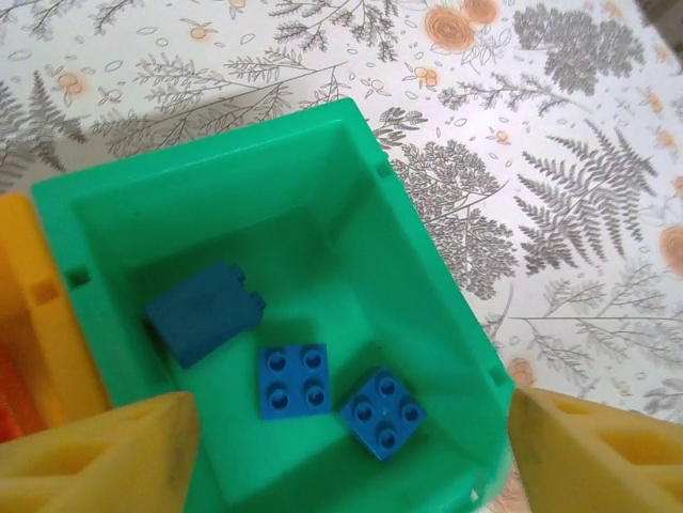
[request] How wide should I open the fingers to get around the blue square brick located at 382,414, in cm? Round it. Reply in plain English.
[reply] To fit around the blue square brick located at 382,414, the fingers should spread 3 centimetres.
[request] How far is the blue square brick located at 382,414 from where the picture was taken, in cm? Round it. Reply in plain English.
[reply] From the viewpoint of this photo, the blue square brick located at 382,414 is 19 centimetres away.
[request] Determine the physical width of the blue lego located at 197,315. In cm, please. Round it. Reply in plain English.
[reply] The width across the blue lego located at 197,315 works out to 4 centimetres.
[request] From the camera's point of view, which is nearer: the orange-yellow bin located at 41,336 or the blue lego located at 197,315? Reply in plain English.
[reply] Of the orange-yellow bin located at 41,336 and the blue lego located at 197,315, the one in front from the camera's view is the orange-yellow bin.
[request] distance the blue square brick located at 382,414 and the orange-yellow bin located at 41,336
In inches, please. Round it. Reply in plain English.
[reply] The vector from the blue square brick located at 382,414 to the orange-yellow bin located at 41,336 has a length of 5 inches.
